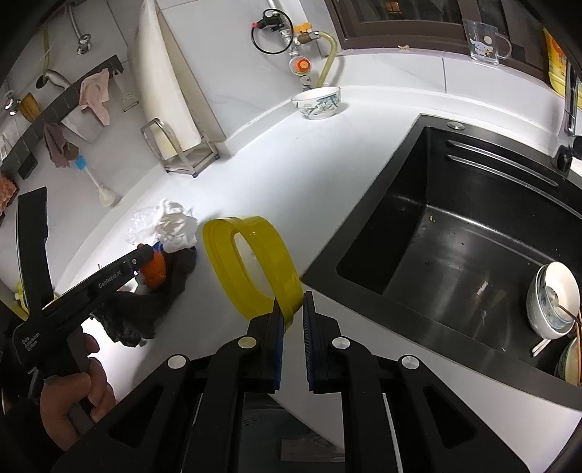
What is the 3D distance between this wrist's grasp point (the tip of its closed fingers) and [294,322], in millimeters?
56

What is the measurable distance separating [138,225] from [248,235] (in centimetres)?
33.9

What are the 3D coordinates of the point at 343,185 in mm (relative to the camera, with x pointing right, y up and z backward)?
(66, 80, -271)

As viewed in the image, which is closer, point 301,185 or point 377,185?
point 377,185

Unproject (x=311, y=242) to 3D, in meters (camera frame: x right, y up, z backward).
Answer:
(0.020, 0.006, -0.228)

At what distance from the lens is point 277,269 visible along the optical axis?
0.098 meters

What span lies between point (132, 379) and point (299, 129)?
52.8 cm

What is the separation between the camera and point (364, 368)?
2.41 inches

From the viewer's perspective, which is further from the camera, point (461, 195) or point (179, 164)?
point (179, 164)

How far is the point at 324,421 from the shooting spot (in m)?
0.122

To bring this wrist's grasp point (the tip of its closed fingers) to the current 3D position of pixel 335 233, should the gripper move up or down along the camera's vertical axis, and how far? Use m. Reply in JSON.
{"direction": "up", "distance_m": 0.052}

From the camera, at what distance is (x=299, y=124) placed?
458mm

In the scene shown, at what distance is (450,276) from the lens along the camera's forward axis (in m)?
0.341

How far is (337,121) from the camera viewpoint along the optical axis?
0.413m

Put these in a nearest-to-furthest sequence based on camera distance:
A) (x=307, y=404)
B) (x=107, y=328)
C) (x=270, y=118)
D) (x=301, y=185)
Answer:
(x=307, y=404) < (x=107, y=328) < (x=301, y=185) < (x=270, y=118)

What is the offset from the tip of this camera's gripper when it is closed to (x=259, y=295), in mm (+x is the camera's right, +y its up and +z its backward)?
(-24, 4, -22)

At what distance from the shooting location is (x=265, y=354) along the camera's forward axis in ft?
0.241

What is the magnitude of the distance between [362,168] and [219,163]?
315mm

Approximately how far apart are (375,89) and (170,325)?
0.621 metres

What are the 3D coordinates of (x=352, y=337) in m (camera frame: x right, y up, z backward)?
(0.046, -0.067, -0.157)

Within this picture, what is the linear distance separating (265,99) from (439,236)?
511mm

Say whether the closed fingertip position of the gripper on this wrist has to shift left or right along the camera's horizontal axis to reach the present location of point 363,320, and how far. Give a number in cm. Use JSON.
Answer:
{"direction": "right", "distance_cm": 5.4}

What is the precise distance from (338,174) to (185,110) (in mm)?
293

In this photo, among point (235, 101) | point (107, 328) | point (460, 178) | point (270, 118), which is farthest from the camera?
point (270, 118)

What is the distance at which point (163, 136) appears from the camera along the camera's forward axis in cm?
41.8

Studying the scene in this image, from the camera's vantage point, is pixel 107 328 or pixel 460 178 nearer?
pixel 107 328

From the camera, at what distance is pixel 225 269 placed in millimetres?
148
